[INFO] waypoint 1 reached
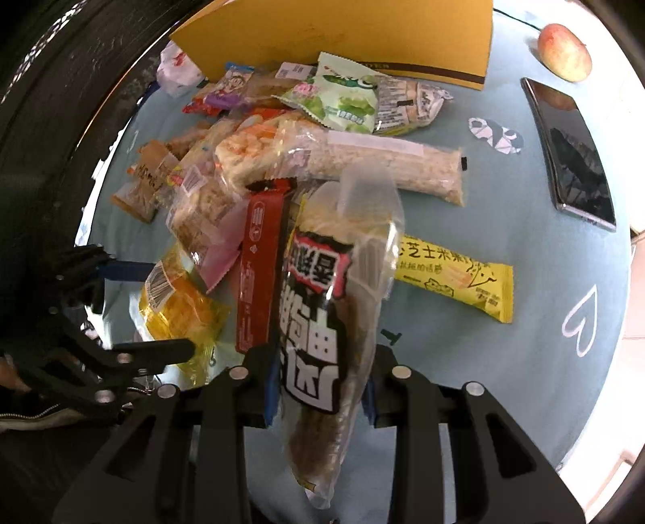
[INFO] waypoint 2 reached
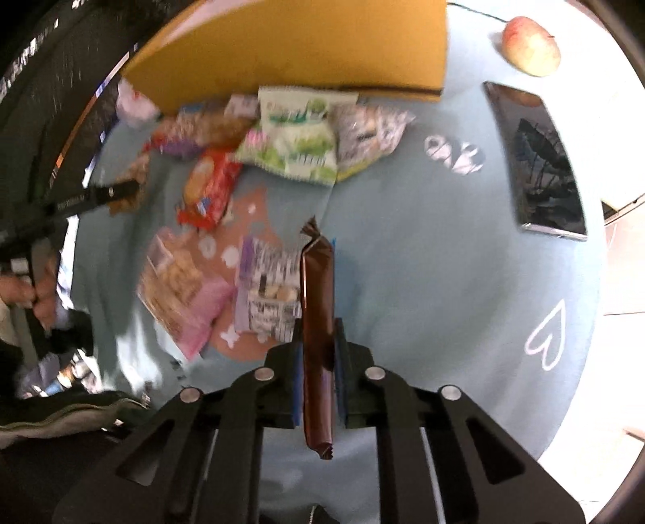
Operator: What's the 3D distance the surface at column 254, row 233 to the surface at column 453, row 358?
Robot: approximately 17.4 cm
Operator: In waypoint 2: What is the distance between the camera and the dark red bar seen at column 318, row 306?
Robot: approximately 11.3 cm
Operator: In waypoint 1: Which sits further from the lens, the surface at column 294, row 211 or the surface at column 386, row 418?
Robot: the surface at column 294, row 211
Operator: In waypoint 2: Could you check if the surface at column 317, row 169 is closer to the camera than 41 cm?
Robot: yes
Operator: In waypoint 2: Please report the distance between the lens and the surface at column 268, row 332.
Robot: approximately 16.9 cm
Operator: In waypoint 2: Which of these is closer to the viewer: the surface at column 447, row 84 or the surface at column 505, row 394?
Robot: the surface at column 505, row 394
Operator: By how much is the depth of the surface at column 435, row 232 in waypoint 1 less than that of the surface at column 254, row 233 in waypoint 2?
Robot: 4.6 cm
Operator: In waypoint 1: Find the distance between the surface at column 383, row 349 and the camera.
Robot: approximately 9.2 cm
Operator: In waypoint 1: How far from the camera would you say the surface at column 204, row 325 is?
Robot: approximately 15.1 cm
